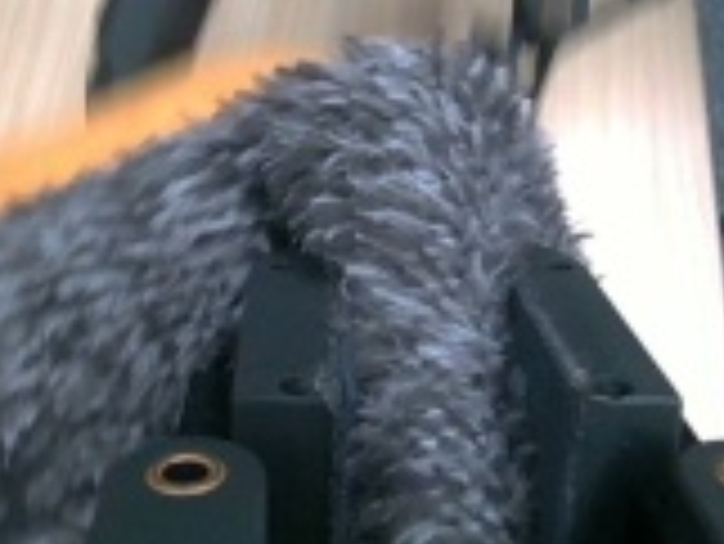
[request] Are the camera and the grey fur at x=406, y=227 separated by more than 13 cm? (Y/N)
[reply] N
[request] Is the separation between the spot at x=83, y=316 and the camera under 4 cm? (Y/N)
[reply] N
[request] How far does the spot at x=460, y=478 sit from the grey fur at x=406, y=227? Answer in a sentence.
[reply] A string stretched from the grey fur at x=406, y=227 to the spot at x=460, y=478 would measure 2.5 cm.
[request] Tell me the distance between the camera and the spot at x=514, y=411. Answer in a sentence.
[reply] The distance from the camera to the spot at x=514, y=411 is 8.8 cm.
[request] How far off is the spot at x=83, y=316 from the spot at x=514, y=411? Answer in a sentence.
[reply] The 3D distance between the spot at x=514, y=411 and the spot at x=83, y=316 comes to 4.1 cm.
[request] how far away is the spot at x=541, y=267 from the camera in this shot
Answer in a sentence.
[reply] The depth of the spot at x=541, y=267 is 9.6 cm.
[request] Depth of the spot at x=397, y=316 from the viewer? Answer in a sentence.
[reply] The spot at x=397, y=316 has a depth from the camera of 9.1 cm.
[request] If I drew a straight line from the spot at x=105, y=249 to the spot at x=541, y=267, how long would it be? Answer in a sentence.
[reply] A straight line from the spot at x=105, y=249 to the spot at x=541, y=267 would be 4.2 cm long.
